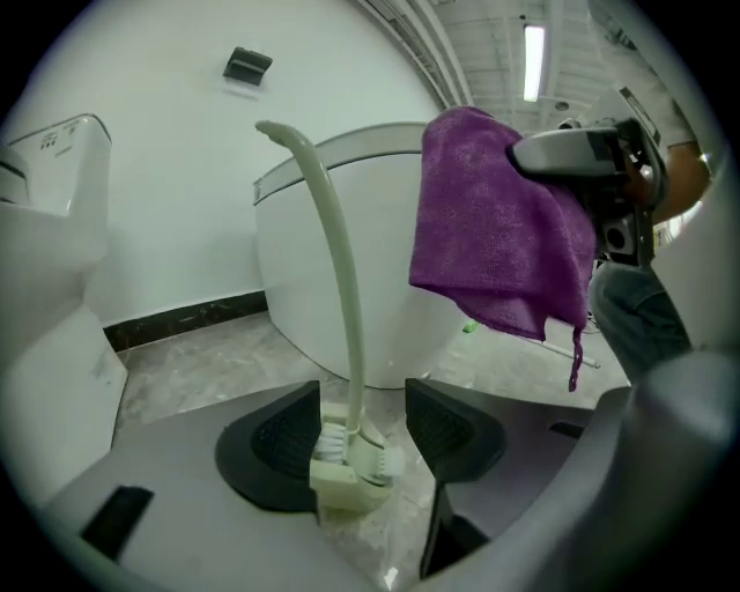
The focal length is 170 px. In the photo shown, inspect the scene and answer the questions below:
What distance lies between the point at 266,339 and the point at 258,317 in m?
0.203

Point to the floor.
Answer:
[195, 359]

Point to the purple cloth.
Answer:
(496, 230)

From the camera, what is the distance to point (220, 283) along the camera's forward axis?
0.564 metres

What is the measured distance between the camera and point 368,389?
35.7cm

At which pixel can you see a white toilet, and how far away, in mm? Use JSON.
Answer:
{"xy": [289, 278], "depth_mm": 412}

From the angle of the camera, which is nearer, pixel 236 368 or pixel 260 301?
pixel 236 368

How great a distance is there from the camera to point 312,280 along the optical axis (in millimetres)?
354

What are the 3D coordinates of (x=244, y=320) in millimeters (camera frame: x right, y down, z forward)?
(-498, 97, 622)

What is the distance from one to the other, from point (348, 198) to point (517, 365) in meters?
0.628

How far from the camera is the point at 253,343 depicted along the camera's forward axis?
0.484m

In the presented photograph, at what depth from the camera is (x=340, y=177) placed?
24.3cm

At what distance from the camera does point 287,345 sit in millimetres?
501

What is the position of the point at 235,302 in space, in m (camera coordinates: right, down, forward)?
(-0.541, 0.022, 0.618)

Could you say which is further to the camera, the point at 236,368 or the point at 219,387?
the point at 236,368

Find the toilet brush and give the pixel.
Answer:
(343, 289)

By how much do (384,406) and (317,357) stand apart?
0.665 ft

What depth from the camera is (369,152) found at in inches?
8.36

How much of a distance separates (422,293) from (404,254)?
63 mm

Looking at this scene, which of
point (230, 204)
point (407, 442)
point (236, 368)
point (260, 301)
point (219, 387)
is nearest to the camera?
point (407, 442)

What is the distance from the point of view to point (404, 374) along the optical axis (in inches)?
12.92
